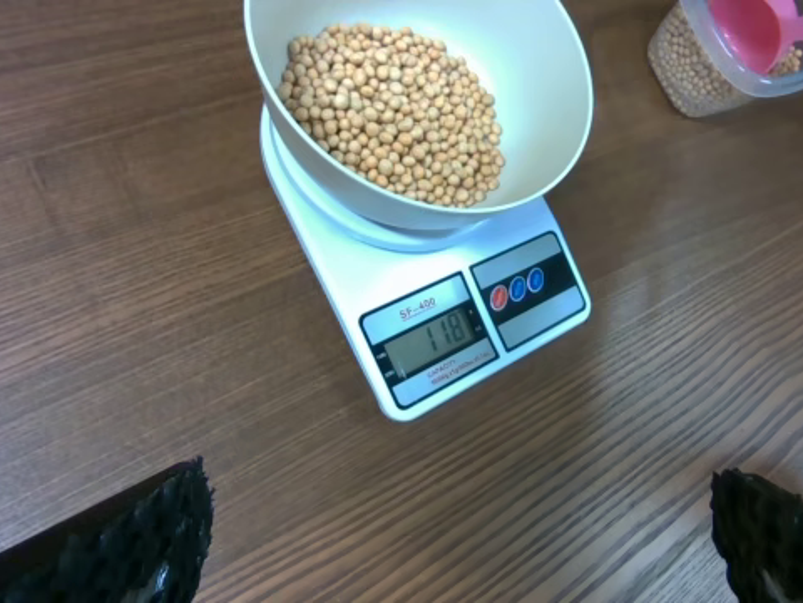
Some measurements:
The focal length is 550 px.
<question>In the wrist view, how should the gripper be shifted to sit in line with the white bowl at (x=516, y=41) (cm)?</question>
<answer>right: 2.4, up: 7.0</answer>
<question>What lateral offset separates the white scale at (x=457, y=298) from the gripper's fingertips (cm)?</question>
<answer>left: 0.9</answer>
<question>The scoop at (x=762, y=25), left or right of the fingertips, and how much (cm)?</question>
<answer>right: 20.8</answer>
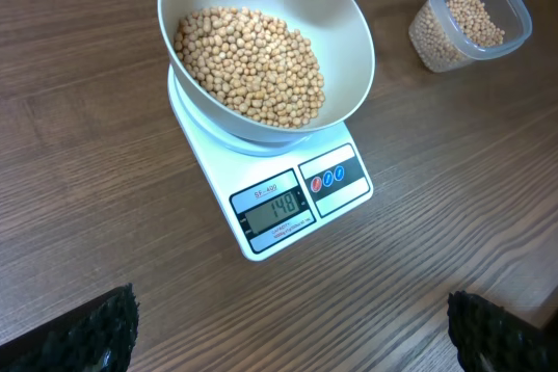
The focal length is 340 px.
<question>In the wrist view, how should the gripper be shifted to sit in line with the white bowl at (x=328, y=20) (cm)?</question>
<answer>right: 2.5, up: 7.5</answer>
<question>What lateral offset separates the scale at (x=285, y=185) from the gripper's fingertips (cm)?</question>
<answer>left: 1.4</answer>
